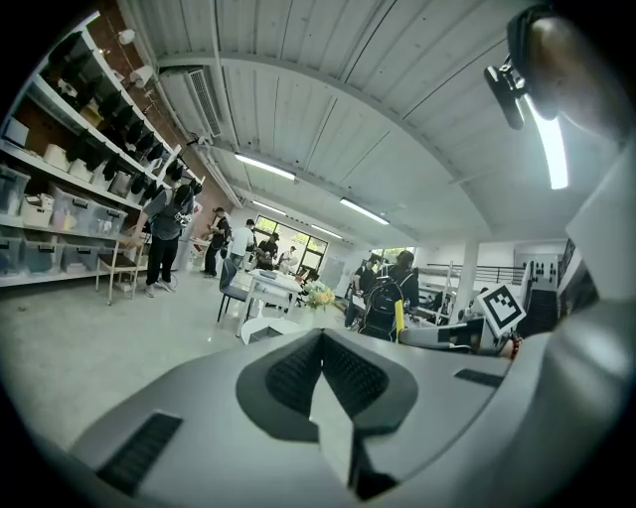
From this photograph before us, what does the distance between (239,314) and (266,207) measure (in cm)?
357.8

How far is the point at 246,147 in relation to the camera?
8.307ft

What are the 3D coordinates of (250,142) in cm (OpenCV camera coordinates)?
(-127.9, -215.2, 236.6)

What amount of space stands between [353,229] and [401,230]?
68.31 inches

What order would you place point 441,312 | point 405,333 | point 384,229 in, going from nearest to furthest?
point 405,333 → point 441,312 → point 384,229

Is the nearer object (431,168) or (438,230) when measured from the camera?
(431,168)

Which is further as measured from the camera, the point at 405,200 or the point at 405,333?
the point at 405,200

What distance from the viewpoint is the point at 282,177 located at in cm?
333.3

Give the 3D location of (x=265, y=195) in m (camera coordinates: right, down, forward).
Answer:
(-1.610, -1.804, 4.400)

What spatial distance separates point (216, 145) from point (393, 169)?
344.5cm

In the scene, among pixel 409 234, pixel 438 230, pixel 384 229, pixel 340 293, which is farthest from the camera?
pixel 340 293

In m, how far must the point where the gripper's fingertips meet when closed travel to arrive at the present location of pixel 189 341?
1.742

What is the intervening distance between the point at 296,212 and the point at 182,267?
3497 mm

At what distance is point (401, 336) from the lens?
0.192 metres

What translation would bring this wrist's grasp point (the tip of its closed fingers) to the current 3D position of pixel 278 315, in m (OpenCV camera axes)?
(-0.749, 1.152, 2.617)

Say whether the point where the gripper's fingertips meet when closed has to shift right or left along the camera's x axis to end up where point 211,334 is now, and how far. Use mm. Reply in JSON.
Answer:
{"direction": "left", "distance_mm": 1180}

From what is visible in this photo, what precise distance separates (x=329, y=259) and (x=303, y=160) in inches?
128.05

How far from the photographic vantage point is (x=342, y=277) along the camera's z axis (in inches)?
199.72

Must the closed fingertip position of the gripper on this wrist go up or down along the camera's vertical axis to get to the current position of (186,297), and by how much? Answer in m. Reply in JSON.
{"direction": "down", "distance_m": 0.614}

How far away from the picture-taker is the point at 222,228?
310.4 cm

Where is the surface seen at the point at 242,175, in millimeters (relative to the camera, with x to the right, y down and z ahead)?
(-2118, -2240, 3741)

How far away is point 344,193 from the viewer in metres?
3.106

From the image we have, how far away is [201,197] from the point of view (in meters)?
3.266

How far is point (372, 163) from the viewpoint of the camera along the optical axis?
207.7cm

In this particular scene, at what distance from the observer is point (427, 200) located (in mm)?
2306

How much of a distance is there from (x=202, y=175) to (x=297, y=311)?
4159mm
